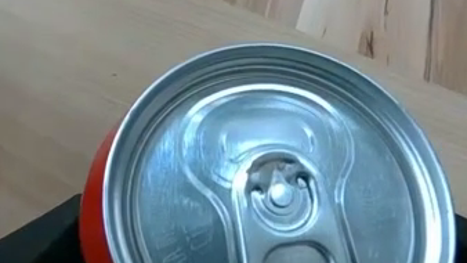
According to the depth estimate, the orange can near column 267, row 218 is 0.076m from the camera.
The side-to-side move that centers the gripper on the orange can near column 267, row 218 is 0.004m to the right.
